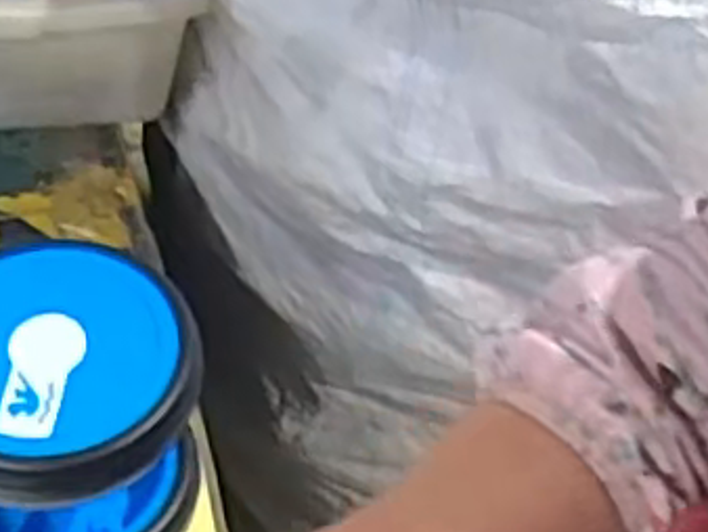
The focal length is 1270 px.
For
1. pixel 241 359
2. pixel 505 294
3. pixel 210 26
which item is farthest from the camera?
pixel 241 359

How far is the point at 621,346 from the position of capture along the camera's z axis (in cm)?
40.2

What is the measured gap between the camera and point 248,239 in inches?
35.29

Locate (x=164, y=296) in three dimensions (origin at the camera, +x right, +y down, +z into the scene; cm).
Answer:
(-8.8, 1.4, 58.9)

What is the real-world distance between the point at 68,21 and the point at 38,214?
0.12 metres

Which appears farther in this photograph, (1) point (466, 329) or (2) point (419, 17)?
(1) point (466, 329)

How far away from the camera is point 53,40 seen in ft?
2.48

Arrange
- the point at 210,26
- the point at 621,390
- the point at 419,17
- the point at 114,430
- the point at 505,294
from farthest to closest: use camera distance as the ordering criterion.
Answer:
1. the point at 210,26
2. the point at 505,294
3. the point at 419,17
4. the point at 114,430
5. the point at 621,390

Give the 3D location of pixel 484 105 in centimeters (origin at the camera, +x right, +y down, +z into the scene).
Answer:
(6.7, -8.3, 65.2)

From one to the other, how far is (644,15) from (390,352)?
0.33 m

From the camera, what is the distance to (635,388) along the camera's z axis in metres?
0.40

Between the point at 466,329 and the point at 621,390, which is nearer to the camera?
the point at 621,390

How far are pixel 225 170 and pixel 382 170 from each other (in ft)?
0.68

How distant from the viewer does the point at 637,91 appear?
1.976ft

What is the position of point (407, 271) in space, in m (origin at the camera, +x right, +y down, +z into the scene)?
(0.032, 0.003, 0.784)

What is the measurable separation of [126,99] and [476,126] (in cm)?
27.9

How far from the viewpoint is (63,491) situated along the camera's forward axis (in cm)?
53.0

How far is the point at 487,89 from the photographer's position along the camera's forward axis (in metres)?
0.65

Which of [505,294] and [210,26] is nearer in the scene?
[505,294]

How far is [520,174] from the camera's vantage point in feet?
2.17

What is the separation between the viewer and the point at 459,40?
641mm

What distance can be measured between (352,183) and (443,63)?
0.11 metres

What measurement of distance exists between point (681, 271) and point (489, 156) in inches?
10.14
